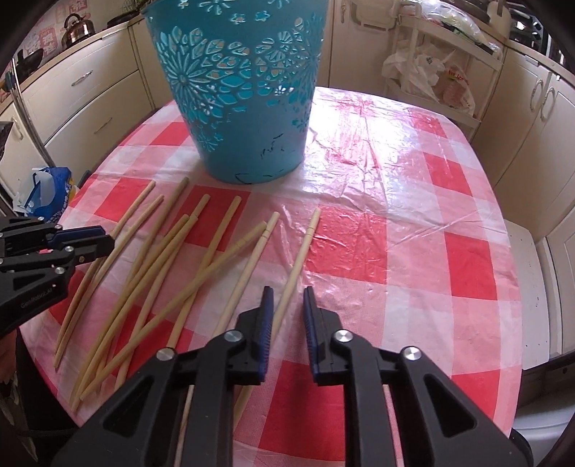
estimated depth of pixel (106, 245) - 13.5 centimeters
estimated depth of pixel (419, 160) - 20.2 centimeters
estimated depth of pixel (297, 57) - 10.3 centimeters
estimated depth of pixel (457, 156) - 21.1 centimeters
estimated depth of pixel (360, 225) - 15.8 centimeters
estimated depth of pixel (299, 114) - 14.5 centimeters
